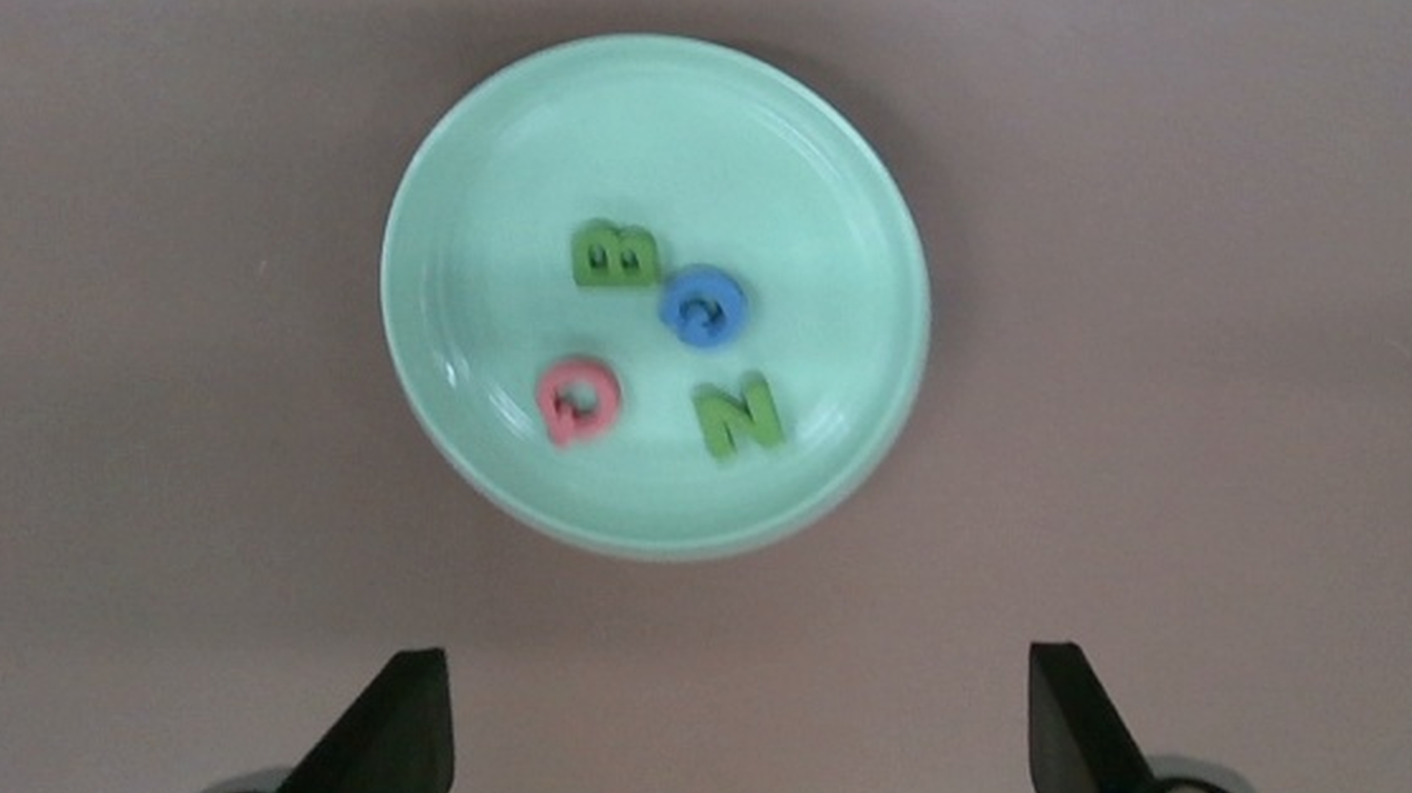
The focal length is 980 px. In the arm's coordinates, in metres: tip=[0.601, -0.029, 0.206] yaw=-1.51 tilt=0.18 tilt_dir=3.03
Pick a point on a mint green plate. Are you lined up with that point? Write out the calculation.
Mint green plate: at (472, 148)
Where the gripper would land: (787, 298)
Gap right in the image ≈ -0.109 m
Gap up in the image ≈ 0.059 m
Image right, in the arm's axes = (cos(yaw), sin(yaw)) = (cos(-1.51), sin(-1.51)) = (0.061, -0.998)
Image up, in the arm's axes = (-sin(yaw), cos(yaw)) = (0.998, 0.061)
Move = gap right × image right + gap up × image up = -0.109 × (0.061, -0.998) + 0.059 × (0.998, 0.061) = (0.052, 0.112) m
New position = tip + move = (0.601, -0.029) + (0.052, 0.112) = (0.653, 0.083) m
Length of the move = √(0.052² + 0.112²) = 0.123 m
Lined up (within 0.02 m)? 0.123 ≥ 0.02, so no
